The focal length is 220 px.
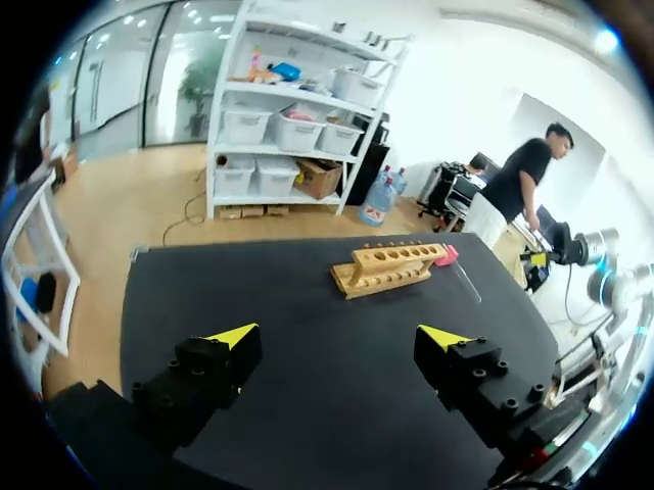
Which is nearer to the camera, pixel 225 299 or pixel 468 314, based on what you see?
pixel 225 299

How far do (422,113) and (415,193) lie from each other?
46.94 inches

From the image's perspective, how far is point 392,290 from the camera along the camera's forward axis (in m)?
0.425

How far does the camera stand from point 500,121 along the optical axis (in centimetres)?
194.3

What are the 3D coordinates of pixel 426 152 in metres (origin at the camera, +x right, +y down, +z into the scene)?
(1.130, -1.224, 2.358)

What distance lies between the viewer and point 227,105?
1118mm

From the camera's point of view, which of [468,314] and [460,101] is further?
[460,101]

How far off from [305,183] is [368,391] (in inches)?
65.41

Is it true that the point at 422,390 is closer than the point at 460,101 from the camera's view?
Yes

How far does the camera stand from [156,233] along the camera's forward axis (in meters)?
1.161

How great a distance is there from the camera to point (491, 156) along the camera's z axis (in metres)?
2.216

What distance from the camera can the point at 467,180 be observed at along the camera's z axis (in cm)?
174.7

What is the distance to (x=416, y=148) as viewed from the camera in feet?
7.421

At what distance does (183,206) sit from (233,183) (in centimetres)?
54.7

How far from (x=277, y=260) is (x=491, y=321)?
0.556 m

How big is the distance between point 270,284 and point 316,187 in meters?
1.463

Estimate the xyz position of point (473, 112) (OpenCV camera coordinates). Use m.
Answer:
(1.810, -1.814, 1.994)

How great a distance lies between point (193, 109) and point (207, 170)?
6.352 feet

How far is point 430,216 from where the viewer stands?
2760 millimetres

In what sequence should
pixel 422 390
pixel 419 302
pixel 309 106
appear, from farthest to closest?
pixel 309 106, pixel 419 302, pixel 422 390

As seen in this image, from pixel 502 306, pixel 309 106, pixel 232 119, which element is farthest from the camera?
pixel 309 106

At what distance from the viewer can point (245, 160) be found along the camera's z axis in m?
1.443

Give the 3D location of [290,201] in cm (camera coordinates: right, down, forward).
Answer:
(-37.2, -38.5, 167.5)
